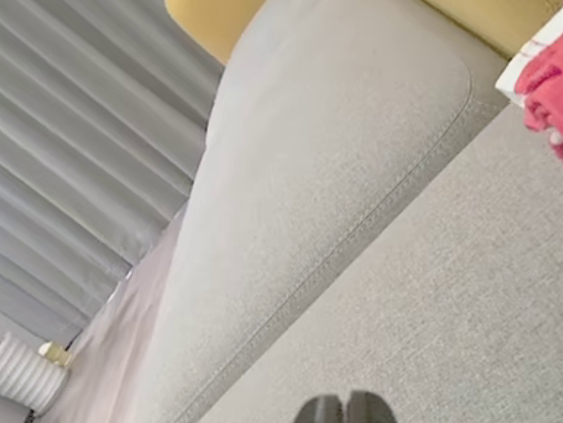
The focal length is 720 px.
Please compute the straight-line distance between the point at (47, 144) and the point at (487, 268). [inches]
157.6

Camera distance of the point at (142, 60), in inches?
154.5

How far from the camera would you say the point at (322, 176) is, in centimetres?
72.6

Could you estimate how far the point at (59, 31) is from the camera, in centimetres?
387.8

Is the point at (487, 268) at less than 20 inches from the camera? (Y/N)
Y.

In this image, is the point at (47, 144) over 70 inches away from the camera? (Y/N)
Y.

